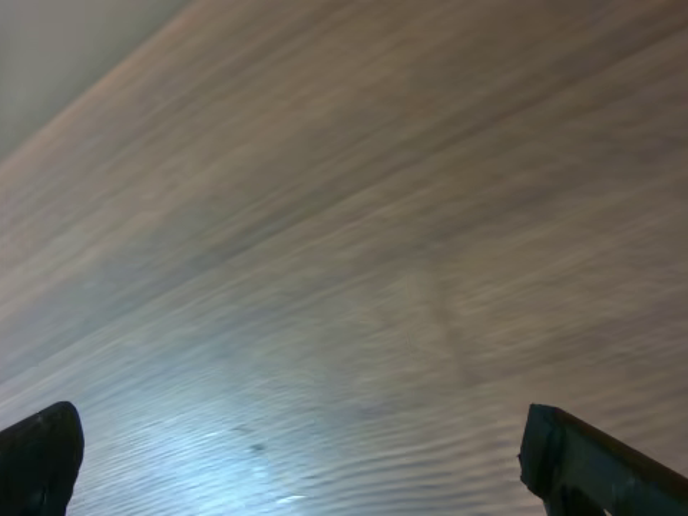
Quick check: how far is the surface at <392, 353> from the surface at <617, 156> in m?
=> 0.11 m.
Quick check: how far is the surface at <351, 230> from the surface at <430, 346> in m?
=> 0.07 m.
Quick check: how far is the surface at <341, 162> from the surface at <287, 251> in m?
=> 0.05 m.
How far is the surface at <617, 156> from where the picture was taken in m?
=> 0.18 m.
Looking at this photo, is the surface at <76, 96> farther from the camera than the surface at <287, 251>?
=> Yep.
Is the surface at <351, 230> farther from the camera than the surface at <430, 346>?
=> Yep.
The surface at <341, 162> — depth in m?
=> 0.23 m.
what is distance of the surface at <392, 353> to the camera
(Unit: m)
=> 0.19 m.
